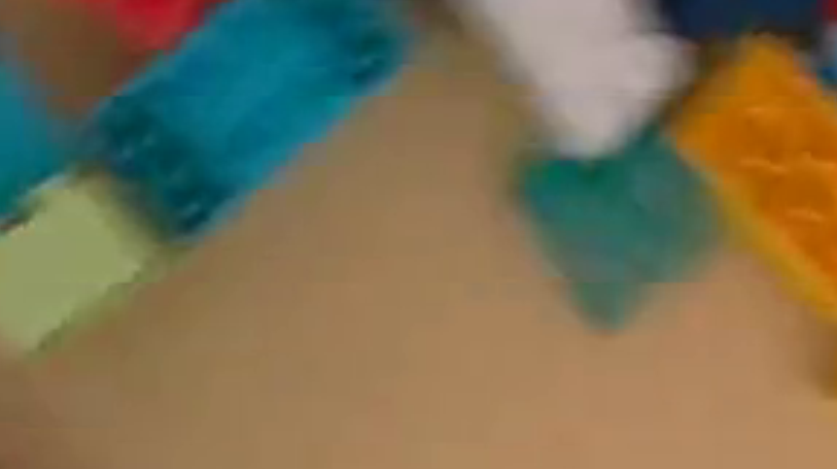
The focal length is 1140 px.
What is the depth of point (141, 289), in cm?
25.0
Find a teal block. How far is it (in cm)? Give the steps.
Location: (622, 222)
Edges: (548, 258), (692, 175)
Size in the image = sqrt((692 - 548)^2 + (258 - 175)^2) = 166 px
Physical size: about 3.6 cm
Depth = focal length * physical size / size in the image = 1140 * 3.6 / 166 = 24.7 cm
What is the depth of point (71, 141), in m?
0.228
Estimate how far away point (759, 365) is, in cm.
27.6
